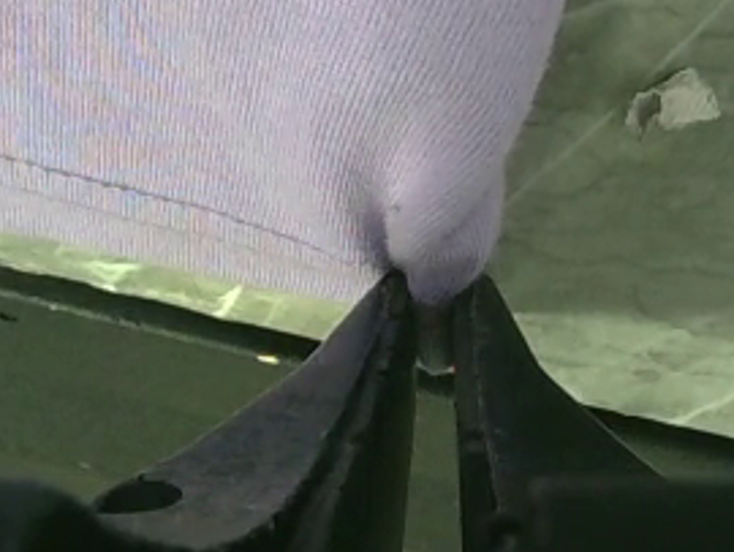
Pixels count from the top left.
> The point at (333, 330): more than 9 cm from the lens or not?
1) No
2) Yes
2
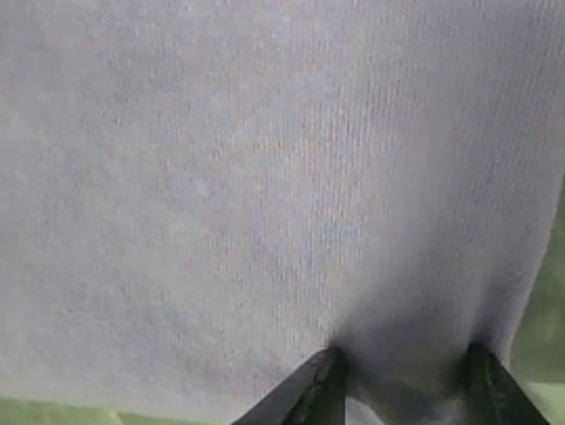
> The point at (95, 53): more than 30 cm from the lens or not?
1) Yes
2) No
2
